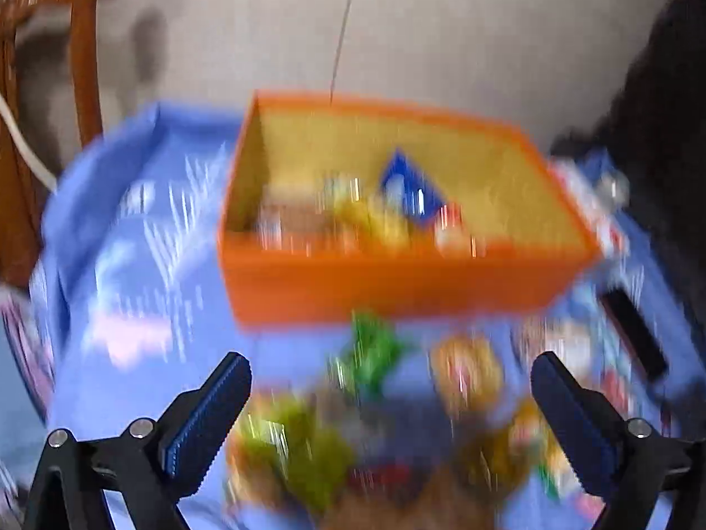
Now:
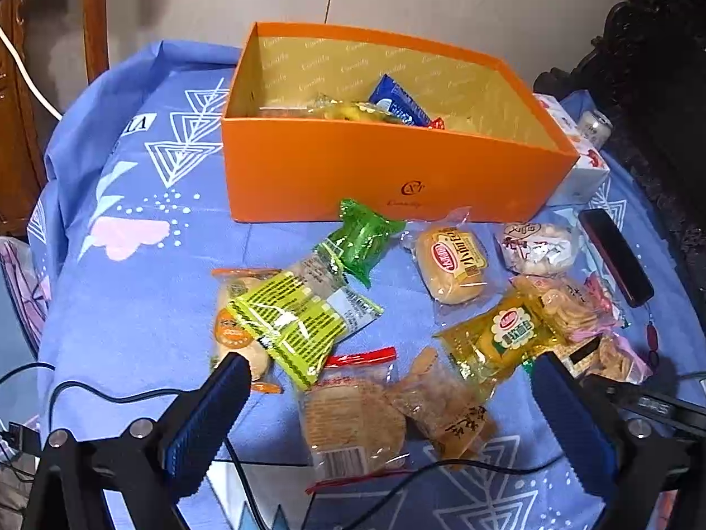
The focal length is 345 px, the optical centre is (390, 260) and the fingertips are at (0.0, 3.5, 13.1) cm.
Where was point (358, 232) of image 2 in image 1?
[370, 353]
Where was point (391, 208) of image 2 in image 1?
[404, 310]
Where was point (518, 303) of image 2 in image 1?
[533, 417]
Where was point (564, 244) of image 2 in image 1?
[582, 341]
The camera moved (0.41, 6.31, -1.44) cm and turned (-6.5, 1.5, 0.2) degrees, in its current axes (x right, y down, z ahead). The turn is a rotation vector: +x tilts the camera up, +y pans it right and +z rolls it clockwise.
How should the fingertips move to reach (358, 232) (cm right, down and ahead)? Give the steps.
Same point in image 1: (370, 353)
Lens distortion: small
Without the rotation = (370, 353) rotated by (6.5, -1.5, -0.2) degrees = (362, 312)
Disparity in y = 312 - 232 = 80 px
Pixels from centre = 312 - 260 = 52 px
Depth = (focal length * move down - pixels from centre * move ahead) / disparity = (345 * 6.31 - 52 * (-1.44)) / 80 = (2176.95 - (-74.88)) / 80 = 2251.83 / 80 = 28.1 cm
Right of the camera = (x - centre x) * depth / focal length = (358 - 390) * 28.1 / 345 = -2.6 cm
Down from the camera = (y - centre y) * depth / focal length = (232 - 260) * 28.1 / 345 = -2.3 cm
Offset = (right, down, depth) - fingertips = (-2.6, -2.3, 28.1) - (0.0, 3.5, 13.1) = (-2.6, -5.8, 15.0) cm
Would closing now pinch that exact spot? no
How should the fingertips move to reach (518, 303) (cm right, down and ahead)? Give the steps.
Same point in image 1: (533, 417)
Lens distortion: too large to triangulate
Estimated depth ≈ 28.4 cm
Right of the camera ≈ 11.0 cm
Down from the camera ≈ 3.8 cm
Offset = (right, down, depth) - fingertips = (11.0, 3.8, 28.4) - (0.0, 3.5, 13.1) = (11.0, 0.3, 15.3) cm
Would closing now pinch that exact spot? no
